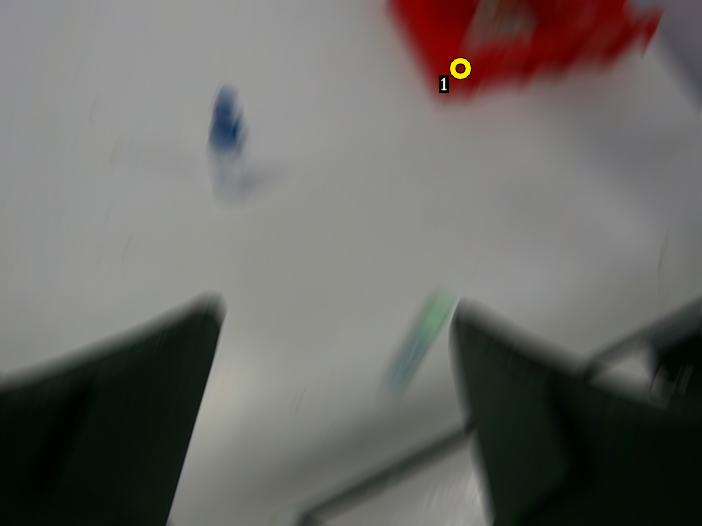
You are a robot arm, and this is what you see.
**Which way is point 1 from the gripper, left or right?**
right

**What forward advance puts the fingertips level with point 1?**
40.9 cm

